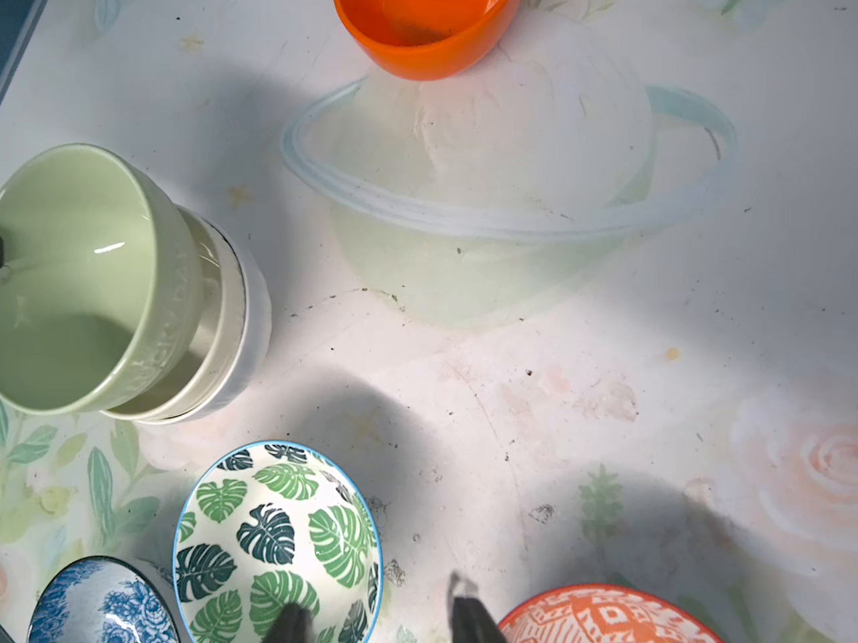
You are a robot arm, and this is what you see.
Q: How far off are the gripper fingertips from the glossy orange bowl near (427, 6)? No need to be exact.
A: approx. 13 in
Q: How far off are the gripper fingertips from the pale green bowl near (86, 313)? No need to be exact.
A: approx. 9 in
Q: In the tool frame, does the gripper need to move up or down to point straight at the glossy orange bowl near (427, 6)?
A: up
